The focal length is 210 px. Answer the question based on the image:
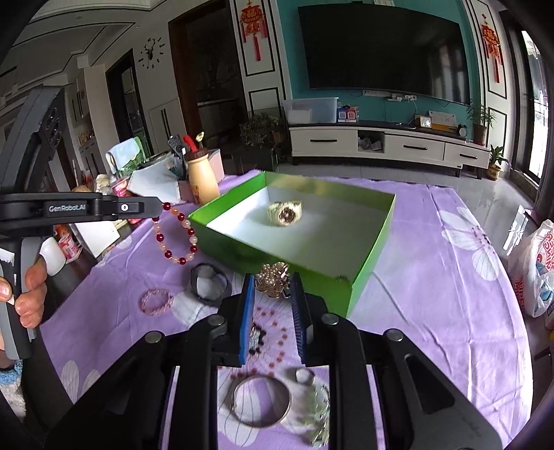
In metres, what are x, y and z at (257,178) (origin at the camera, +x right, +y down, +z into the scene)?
(-0.036, -0.098, 0.442)

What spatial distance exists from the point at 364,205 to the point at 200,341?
34.1cm

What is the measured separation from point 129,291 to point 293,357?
0.292 meters

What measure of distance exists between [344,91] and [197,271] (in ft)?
6.809

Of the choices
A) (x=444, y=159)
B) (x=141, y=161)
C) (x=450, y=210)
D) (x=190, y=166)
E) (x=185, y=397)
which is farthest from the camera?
(x=444, y=159)

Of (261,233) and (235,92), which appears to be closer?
(261,233)

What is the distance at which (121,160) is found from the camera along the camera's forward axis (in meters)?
0.560

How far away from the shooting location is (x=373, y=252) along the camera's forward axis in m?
0.222

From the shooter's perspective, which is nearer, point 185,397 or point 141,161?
point 185,397

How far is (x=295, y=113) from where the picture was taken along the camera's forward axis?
5.549 ft

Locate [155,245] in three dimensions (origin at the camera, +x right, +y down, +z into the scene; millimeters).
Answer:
(-251, 44, 403)

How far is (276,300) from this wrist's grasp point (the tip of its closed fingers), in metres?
0.147

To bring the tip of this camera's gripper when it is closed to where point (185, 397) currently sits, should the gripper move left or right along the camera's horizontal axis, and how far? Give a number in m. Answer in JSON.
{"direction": "left", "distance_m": 0.025}

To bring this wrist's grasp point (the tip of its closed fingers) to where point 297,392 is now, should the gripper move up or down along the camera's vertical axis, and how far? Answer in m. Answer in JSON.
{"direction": "down", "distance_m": 0.127}

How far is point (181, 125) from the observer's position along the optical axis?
242.0cm

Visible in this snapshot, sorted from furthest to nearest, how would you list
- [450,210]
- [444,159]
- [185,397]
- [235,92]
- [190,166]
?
1. [235,92]
2. [444,159]
3. [190,166]
4. [450,210]
5. [185,397]

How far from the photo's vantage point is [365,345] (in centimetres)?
6.8

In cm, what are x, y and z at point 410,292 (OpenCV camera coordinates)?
(18.2, 8.9, 23.1)

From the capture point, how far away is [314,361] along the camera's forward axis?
0.217 feet

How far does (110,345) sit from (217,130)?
139.15 inches

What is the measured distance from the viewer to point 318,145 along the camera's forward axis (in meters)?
1.778

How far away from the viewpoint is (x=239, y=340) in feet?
0.232

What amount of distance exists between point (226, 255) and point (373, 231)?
0.808 ft

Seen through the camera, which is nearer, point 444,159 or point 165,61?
point 444,159

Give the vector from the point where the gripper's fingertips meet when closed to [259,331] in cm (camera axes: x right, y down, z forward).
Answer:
(-1.8, 8.8, 10.0)

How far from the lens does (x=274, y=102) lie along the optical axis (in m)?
1.932

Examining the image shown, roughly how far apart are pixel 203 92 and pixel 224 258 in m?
4.072
